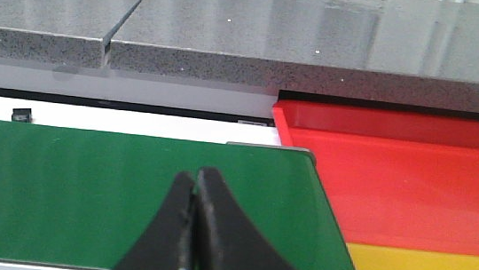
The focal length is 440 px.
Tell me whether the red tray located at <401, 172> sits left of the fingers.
nope
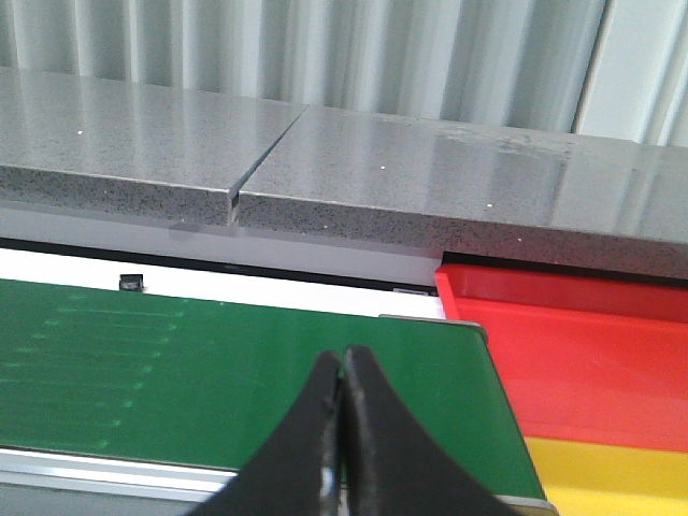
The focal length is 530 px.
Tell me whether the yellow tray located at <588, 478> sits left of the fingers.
nope
